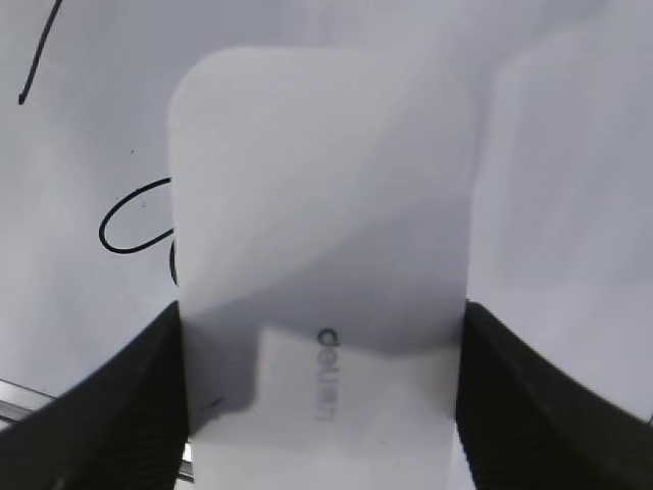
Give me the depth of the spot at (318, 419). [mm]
110 mm.
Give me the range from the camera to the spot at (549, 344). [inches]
10.6 in.
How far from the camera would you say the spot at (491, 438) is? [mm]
94 mm.
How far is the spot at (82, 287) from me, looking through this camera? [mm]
242 mm.
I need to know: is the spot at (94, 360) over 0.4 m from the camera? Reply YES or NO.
NO.
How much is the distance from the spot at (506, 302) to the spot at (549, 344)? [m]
0.035 m.
